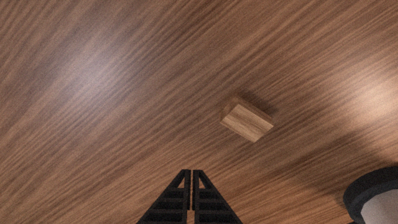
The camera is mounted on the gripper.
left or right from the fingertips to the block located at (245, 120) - Right.
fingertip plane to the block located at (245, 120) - 9.4 cm.
